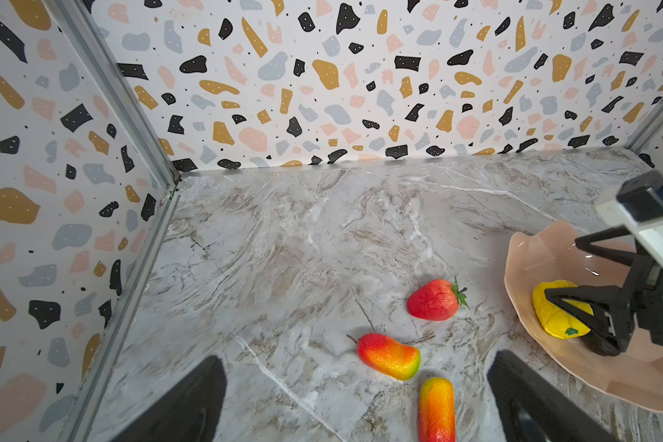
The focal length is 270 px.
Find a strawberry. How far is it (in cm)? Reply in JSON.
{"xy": [436, 301], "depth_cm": 38.6}
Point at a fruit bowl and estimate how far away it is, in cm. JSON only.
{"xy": [650, 374], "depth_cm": 34.4}
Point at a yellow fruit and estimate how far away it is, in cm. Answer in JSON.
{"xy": [561, 325], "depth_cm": 36.5}
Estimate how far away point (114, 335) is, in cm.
40.9
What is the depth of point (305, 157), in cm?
64.7
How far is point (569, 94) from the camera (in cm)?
63.0
